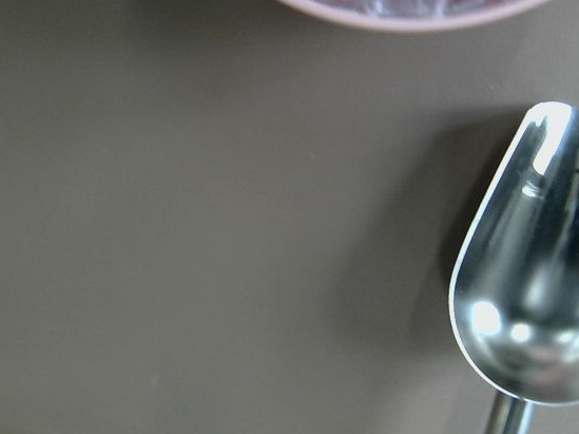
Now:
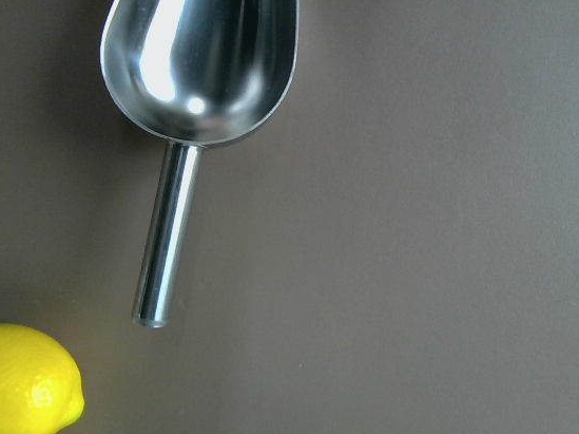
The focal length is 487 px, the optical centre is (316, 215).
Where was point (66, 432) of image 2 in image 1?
out of view
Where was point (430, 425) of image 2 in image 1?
out of view
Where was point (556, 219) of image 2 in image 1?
out of view
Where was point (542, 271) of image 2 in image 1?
out of view
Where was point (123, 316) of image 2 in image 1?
out of view
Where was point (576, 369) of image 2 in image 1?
out of view
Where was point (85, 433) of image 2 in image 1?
out of view
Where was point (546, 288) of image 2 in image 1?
out of view
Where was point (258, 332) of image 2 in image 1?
out of view
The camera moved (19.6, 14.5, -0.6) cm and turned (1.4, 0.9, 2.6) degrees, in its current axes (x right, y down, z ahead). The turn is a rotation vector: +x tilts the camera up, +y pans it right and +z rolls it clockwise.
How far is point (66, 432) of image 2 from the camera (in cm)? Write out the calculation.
Match in image 1: out of view, so can't triangulate
Depth by eye ≈ 31.8 cm
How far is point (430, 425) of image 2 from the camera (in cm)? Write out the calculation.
Match in image 1: out of view, so can't triangulate
Depth by eye ≈ 31.8 cm
